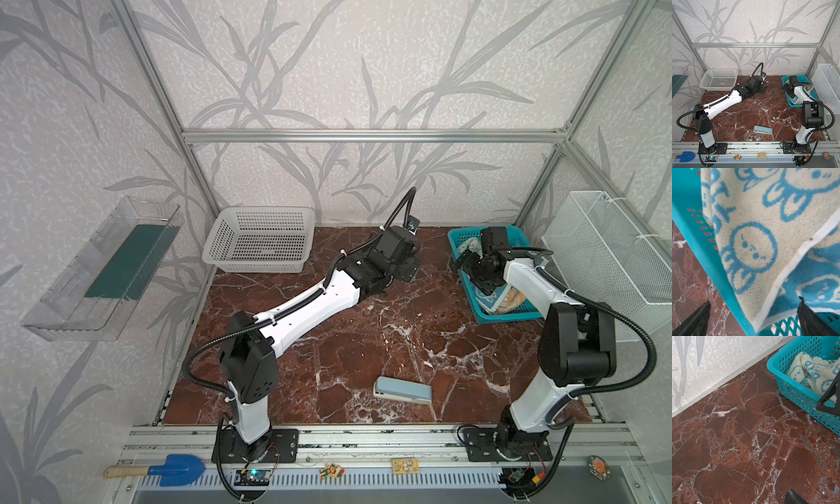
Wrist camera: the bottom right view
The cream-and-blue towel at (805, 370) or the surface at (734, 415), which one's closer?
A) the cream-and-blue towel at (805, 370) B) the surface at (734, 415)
A

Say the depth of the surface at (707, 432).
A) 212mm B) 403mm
B

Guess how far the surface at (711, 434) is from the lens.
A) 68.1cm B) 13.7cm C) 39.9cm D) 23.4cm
C

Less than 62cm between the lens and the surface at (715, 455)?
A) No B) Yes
B

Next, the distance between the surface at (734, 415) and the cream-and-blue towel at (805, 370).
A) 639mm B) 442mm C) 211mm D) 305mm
C

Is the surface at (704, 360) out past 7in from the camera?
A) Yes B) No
A

